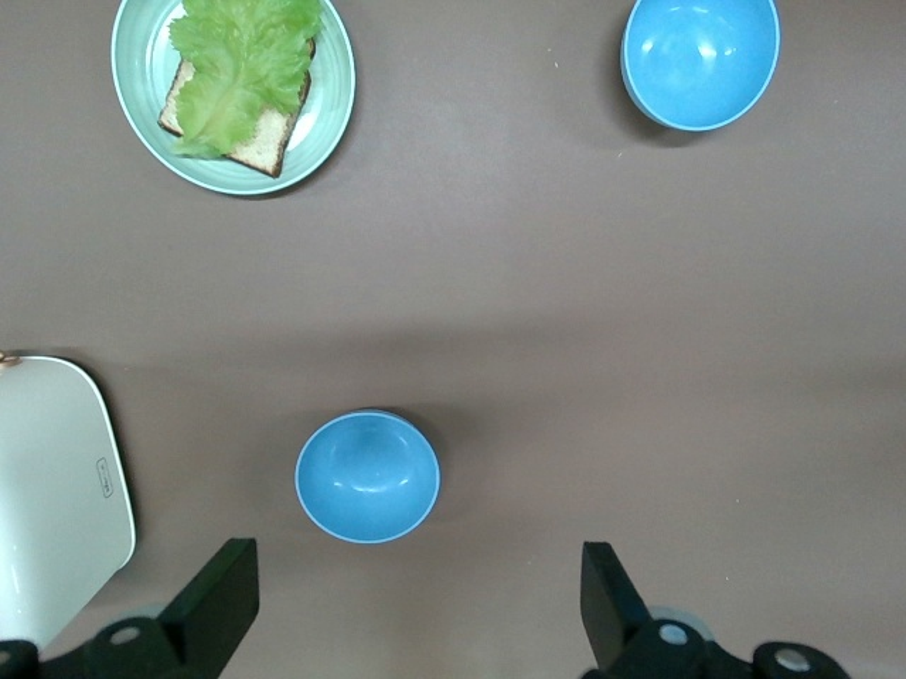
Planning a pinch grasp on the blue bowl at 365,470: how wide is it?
Close to 13.5 cm.
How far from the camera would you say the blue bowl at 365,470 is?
Close to 56.1 cm.
